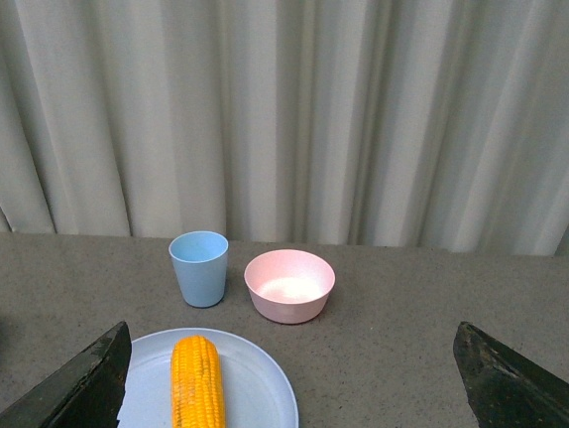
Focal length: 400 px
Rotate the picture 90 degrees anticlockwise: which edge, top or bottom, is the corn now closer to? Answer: bottom
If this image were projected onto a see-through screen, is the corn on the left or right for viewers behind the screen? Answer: right
